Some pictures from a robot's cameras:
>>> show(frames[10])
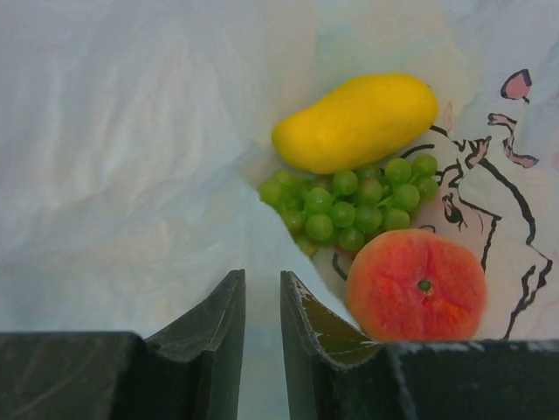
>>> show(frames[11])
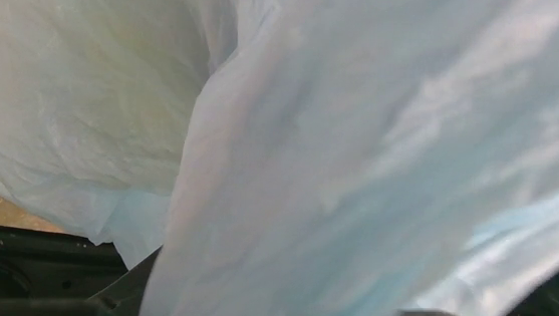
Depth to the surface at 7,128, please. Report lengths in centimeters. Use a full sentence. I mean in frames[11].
The surface at 7,128 lies at roughly 22.2 cm from the camera.

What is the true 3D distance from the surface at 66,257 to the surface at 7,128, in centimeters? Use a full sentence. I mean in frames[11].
distance from the surface at 66,257 to the surface at 7,128 is roughly 9.3 cm

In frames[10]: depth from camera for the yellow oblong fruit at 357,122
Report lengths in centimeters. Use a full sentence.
As far as I can tell, the yellow oblong fruit at 357,122 is 27.5 cm from the camera.

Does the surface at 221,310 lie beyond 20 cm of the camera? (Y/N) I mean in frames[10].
N

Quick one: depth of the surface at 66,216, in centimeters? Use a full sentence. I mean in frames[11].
Along the camera's viewing axis, the surface at 66,216 is 24.6 cm out.

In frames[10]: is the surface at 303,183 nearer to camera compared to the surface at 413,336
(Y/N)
N

